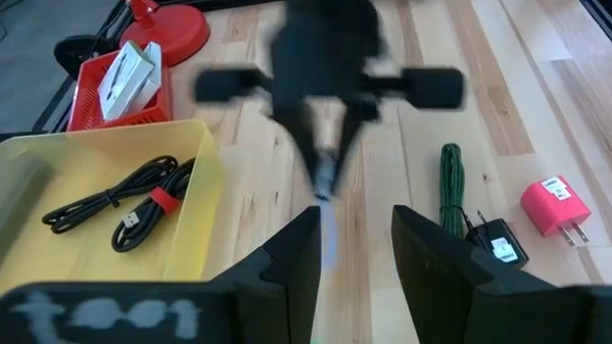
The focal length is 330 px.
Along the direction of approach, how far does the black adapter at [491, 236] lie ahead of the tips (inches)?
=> Still 5.4 inches.
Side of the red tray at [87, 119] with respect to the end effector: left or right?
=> Left, I think.
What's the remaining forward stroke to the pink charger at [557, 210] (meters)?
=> 0.145 meters ahead.
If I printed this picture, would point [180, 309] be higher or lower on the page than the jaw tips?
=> In the picture, point [180, 309] appears lower than the jaw tips.
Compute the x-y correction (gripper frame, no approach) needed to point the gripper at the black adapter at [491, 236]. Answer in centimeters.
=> Shift 12.2 centimeters right and 9.3 centimeters down.
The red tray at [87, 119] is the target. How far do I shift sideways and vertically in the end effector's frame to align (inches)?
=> It's 12.2 inches left and 1.2 inches down.
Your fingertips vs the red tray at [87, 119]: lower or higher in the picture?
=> The fingertips are lower in the picture.
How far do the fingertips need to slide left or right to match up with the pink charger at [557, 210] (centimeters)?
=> Close to 17.8 centimeters right.
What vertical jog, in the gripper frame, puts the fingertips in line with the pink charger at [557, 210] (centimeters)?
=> It's 7.4 centimeters down in the gripper's frame.
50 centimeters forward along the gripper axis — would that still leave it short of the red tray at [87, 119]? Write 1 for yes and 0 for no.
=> 0
